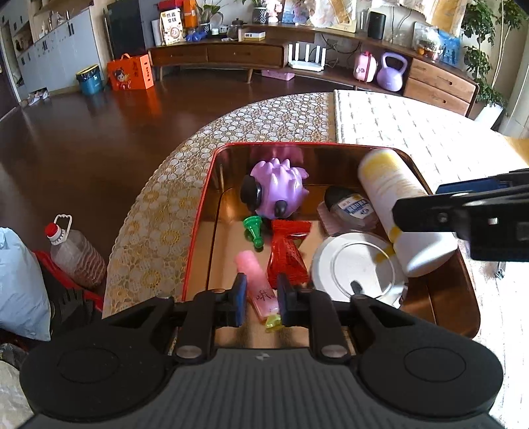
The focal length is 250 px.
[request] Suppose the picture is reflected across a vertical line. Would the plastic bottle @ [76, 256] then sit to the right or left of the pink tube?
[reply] right
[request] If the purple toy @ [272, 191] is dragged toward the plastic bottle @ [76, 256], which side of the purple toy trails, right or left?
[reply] right
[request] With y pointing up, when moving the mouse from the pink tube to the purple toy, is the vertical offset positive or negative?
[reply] positive
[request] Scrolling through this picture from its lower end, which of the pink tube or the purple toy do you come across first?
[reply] the pink tube
